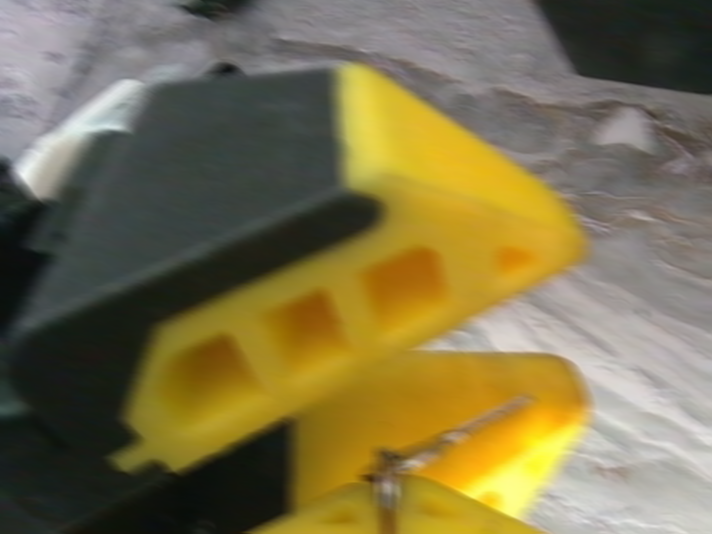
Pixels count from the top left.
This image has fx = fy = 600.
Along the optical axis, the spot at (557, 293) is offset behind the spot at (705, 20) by 5 cm.
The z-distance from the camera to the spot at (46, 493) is 6 cm.
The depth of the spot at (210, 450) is 7 cm.
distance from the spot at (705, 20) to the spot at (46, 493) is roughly 20 cm
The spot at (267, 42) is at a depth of 40 cm.
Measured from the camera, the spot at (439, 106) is 29 cm away.
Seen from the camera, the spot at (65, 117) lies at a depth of 58 cm.
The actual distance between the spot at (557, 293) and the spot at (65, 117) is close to 52 cm.
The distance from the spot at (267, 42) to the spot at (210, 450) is 38 cm.
